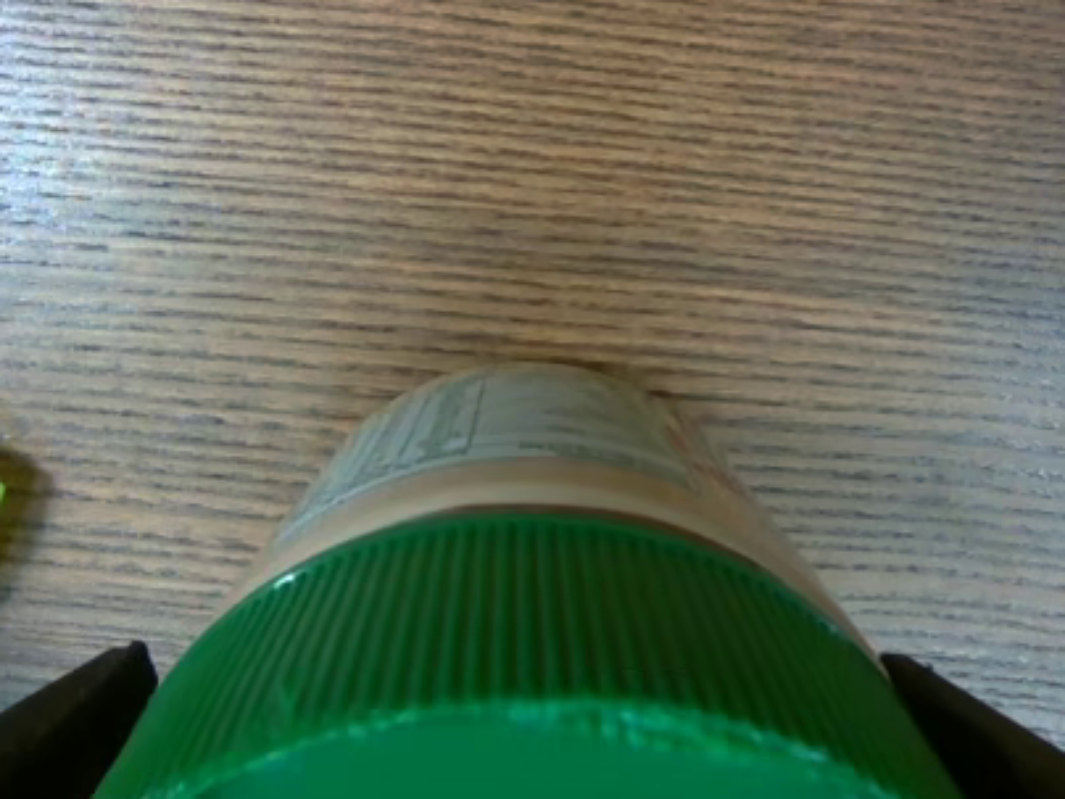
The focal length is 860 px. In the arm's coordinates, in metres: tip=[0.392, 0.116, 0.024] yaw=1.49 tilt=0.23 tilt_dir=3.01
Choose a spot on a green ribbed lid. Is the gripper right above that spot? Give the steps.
Green ribbed lid: at (512, 684)
Spot straight below the gripper: (506, 565)
Offset right in the picture ≈ 0.000 m
Offset up in the picture ≈ 0.027 m (measured parallel to the ground, though from here the point appears below the landing spot)
Picture right, in the arm's axes = (cos(yaw), sin(yaw)) = (cos(1.49), sin(1.49)) = (0.081, 0.997)
Picture up, in the arm's axes = (-sin(yaw), cos(yaw)) = (-0.997, 0.081)
Move = offset right × picture right + offset up × picture up = 0.000 × (0.081, 0.997) + 0.027 × (-0.997, 0.081) = (-0.027, 0.002) m
Target = tip + move = (0.392, 0.116) + (-0.027, 0.002) = (0.365, 0.118) m
Length of the move = √((-0.027)² + 0.002²) = 0.027 m
Lined up (within 0.02 m)? 0.027 ≥ 0.02, so no
